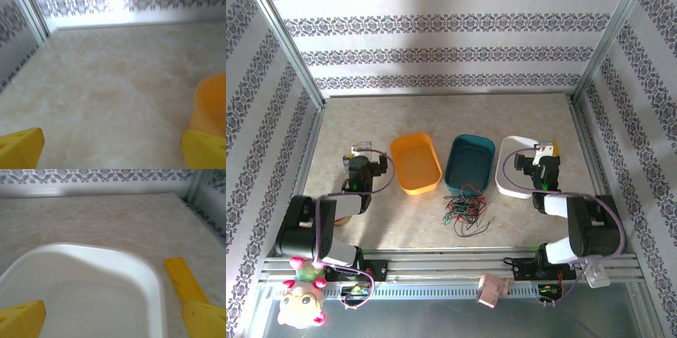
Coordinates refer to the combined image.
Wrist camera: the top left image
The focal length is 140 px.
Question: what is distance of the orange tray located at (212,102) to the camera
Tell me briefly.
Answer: 7.5 inches, roughly.

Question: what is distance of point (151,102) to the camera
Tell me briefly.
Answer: 8.7 inches, roughly.

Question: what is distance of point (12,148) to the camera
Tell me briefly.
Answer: 2.6 inches, roughly.

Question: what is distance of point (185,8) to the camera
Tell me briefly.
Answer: 14.8 inches, roughly.

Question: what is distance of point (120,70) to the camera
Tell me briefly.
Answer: 11.2 inches, roughly.

